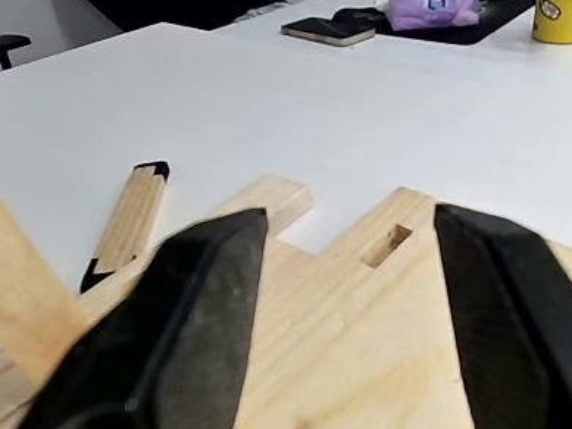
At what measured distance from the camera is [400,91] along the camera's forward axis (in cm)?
44.4

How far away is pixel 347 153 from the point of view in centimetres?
35.3

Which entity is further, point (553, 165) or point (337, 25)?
point (337, 25)

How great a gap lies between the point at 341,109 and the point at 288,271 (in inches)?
9.66

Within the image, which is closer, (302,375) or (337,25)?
(302,375)

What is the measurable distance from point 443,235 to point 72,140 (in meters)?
0.421

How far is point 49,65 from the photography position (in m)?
0.652

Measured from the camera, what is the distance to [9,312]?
0.525ft

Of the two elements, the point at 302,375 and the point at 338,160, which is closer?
the point at 302,375

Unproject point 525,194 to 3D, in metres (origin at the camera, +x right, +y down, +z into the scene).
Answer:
(0.157, -0.013, 0.278)

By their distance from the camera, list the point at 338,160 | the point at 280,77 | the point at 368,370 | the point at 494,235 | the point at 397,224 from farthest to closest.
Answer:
the point at 280,77 → the point at 338,160 → the point at 397,224 → the point at 368,370 → the point at 494,235

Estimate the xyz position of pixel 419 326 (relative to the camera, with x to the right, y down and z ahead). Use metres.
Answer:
(0.056, 0.047, 0.182)

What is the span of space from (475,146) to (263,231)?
11.38 inches

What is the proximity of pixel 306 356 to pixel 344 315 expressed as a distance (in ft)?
0.083

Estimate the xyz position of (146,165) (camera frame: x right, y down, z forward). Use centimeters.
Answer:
(-10.6, -3.8, 35.4)

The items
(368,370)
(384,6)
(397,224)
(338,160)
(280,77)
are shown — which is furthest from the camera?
(384,6)

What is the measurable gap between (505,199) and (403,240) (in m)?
0.091

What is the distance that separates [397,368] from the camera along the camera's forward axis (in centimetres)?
16.9

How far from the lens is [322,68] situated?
0.527 m

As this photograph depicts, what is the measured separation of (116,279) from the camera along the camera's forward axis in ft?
0.780

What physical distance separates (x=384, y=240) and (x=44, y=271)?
0.153 m

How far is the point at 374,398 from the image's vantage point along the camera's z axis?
16.1 centimetres

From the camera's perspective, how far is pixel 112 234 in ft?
0.953
